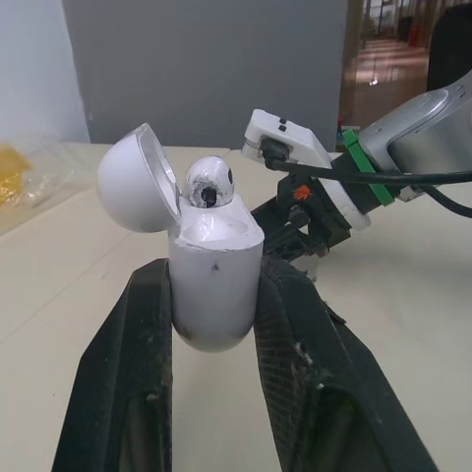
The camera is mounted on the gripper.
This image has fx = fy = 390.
Depth reading at the lid?
[1] 8 cm
[2] 13 cm
Answer:
1
More than 3 cm wide: is that true of the lid?
[1] Yes
[2] No
Answer:
2
